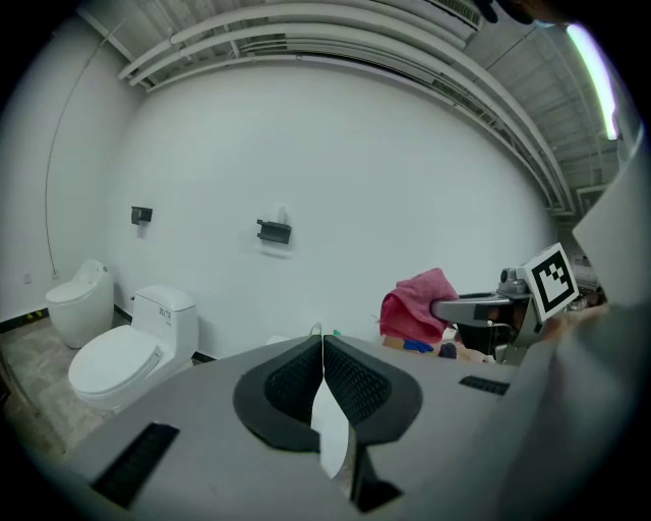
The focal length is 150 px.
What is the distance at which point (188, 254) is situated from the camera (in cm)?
79.9

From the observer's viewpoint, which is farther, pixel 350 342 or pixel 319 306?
pixel 319 306

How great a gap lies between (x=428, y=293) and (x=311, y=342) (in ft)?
0.57

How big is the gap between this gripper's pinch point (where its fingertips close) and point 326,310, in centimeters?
79.7

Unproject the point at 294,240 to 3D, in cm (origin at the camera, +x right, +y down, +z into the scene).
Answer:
(-16.2, -11.4, 82.5)

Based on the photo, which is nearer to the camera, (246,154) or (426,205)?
(246,154)

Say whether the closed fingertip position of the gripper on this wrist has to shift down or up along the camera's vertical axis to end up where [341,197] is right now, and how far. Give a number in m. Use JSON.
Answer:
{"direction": "up", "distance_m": 0.407}

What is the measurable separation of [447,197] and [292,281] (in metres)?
1.16

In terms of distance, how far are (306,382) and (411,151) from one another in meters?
1.23

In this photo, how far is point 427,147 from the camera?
0.81 meters

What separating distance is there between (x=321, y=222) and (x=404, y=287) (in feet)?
2.23

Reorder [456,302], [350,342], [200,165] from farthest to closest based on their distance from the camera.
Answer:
[200,165], [456,302], [350,342]

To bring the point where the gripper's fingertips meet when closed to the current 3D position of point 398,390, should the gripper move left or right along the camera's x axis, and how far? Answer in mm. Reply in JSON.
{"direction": "right", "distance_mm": 21}

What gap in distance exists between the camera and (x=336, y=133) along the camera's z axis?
0.77 m

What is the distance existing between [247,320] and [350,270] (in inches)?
27.25

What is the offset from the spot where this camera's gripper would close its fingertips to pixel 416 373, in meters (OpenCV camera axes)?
(0.035, -0.002, -0.055)

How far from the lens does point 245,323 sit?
0.86 m

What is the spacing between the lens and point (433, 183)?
0.83m

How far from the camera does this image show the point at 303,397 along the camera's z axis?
3.00 inches

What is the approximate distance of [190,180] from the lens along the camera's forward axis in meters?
0.75

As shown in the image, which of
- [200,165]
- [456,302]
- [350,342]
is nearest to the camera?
[350,342]

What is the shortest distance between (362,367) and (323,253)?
77.8 centimetres

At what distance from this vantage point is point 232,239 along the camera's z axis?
0.81 metres

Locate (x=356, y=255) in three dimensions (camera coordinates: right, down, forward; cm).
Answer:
(18.2, -3.1, 84.8)

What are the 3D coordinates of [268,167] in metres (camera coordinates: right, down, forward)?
(-0.322, -0.544, 0.775)

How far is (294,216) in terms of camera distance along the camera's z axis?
812 millimetres
